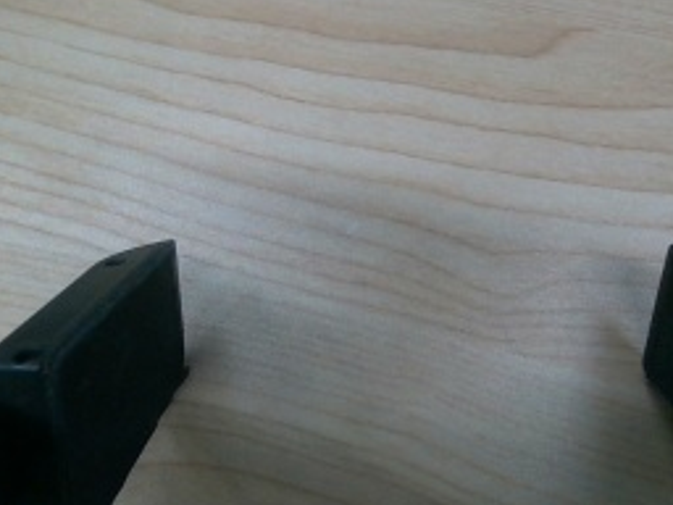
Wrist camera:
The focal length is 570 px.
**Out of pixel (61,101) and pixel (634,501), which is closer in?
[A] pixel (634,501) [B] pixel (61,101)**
A

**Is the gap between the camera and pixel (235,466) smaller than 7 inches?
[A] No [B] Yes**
B

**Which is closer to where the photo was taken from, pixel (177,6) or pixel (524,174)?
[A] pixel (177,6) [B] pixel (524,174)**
B

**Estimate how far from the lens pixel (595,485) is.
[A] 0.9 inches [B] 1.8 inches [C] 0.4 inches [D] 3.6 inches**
D

